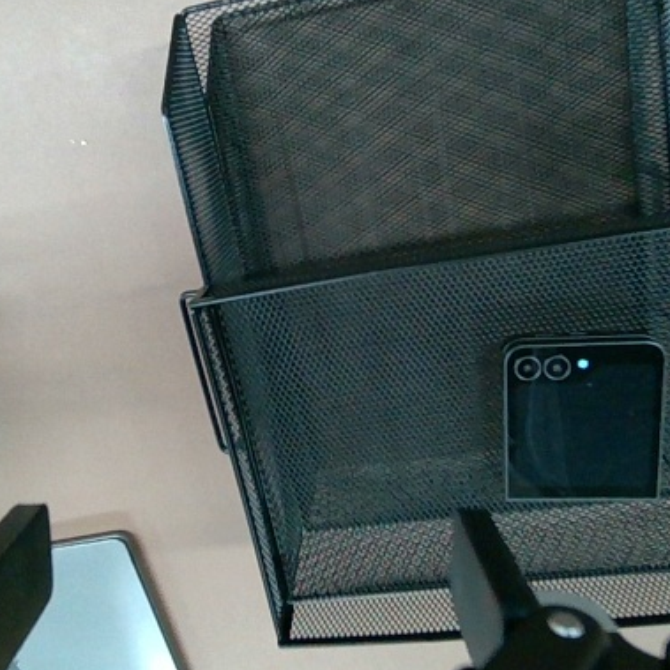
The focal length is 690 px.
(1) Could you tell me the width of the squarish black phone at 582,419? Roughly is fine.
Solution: My estimate is 0.07 meters.
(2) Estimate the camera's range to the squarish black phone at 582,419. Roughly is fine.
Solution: 0.32 meters, roughly.
